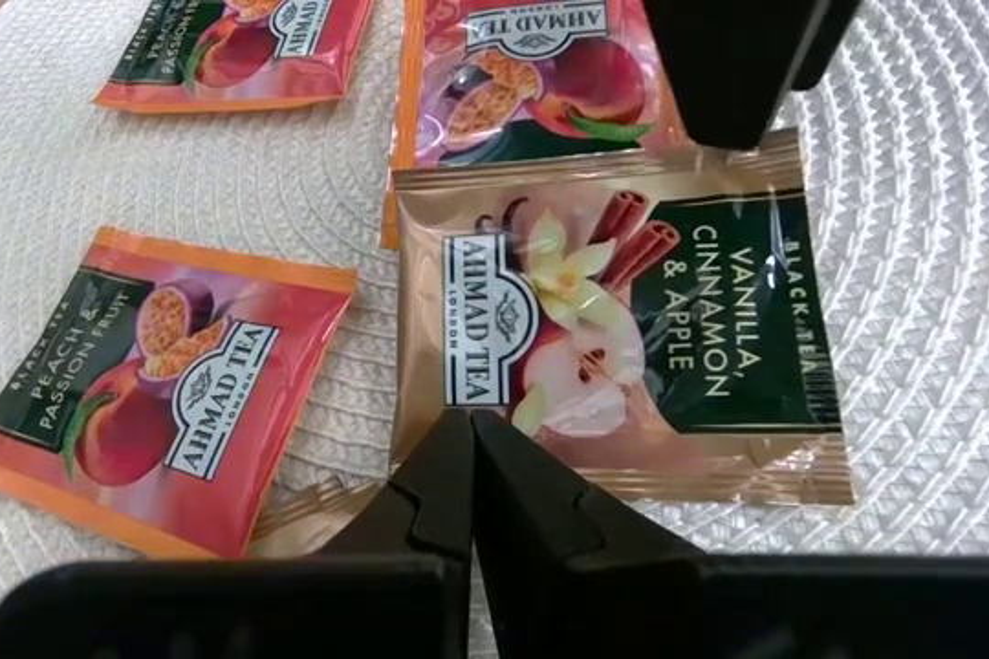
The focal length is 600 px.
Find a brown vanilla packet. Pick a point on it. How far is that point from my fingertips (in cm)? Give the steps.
Where the fingertips would meet: pixel (477, 432), depth ≈ 10.9 cm
Brown vanilla packet: pixel (612, 308), depth ≈ 10.2 cm
Forward = object depth - fingertip depth = 10.2 - 10.9 = -0.7 cm
Right of the fingertips ≈ 2.2 cm
Down from the fingertips ≈ -2.2 cm
Total distance = √(forward² + right² + down²) = √((-0.7)² + 2.2² + (-2.2)²) = 3.2 cm
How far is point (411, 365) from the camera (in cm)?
10.6
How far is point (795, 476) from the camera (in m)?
0.086
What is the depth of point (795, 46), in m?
0.082
